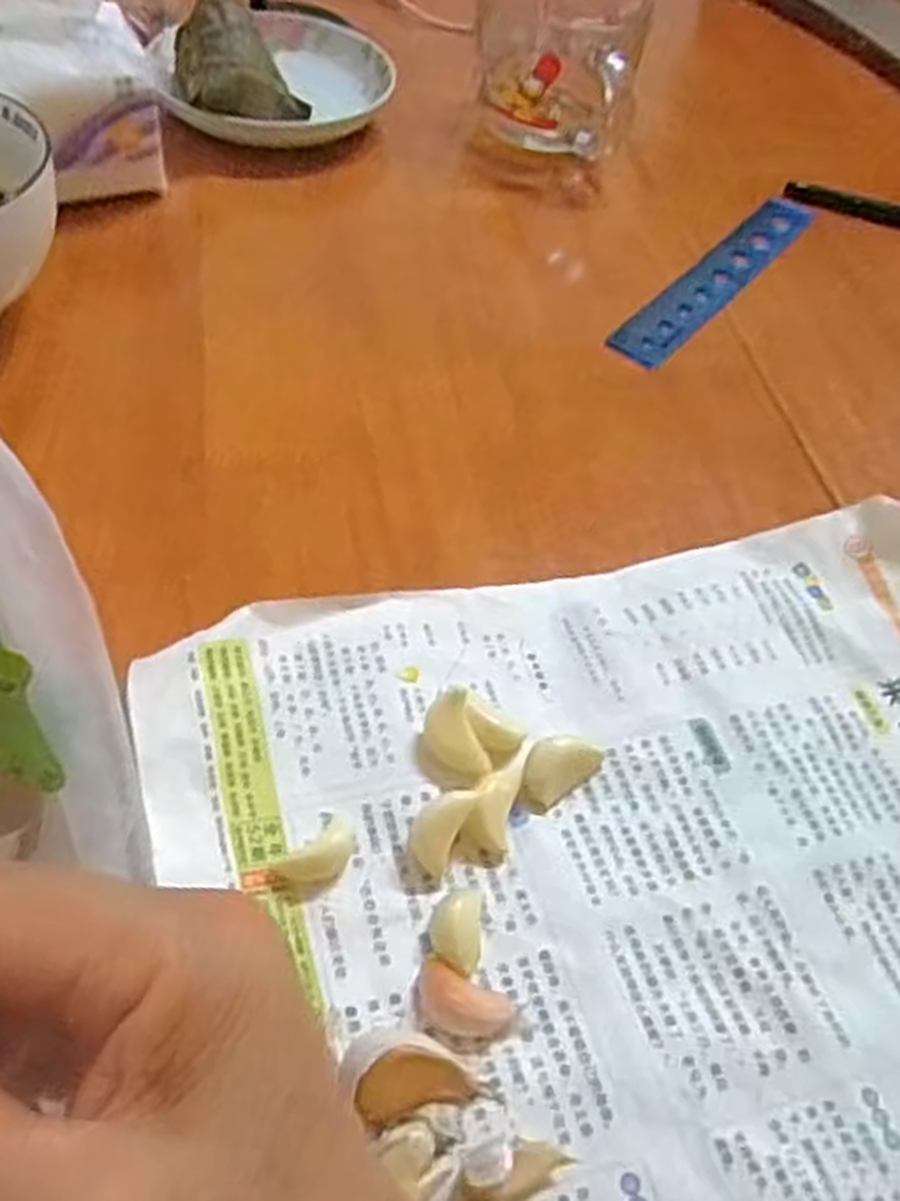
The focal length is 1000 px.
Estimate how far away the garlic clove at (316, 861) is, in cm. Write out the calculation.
Endpoints: (272, 890), (354, 836)
Physical span: about 3.1 cm
Apparent span = sqrt((354 - 272)^2 + (890 - 836)^2) = 98 px
Distance from the camera = focal length * physical span / apparent span = 1000 * 3.1 / 98 = 31.6 cm
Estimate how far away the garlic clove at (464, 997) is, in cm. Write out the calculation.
Endpoints: (416, 979), (511, 1030)
Physical span: about 3.2 cm
Apparent span = sqrt((511 - 416)^2 + (1030 - 979)^2) = 108 px
Distance from the camera = focal length * physical span / apparent span = 1000 * 3.2 / 108 = 29.6 cm
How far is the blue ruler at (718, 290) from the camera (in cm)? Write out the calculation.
Endpoints: (625, 358), (799, 204)
Physical span: about 13.6 cm
Apparent span = sqrt((799 - 625)^2 + (358 - 204)^2) = 232 px
Distance from the camera = focal length * physical span / apparent span = 1000 * 13.6 / 232 = 58.6 cm
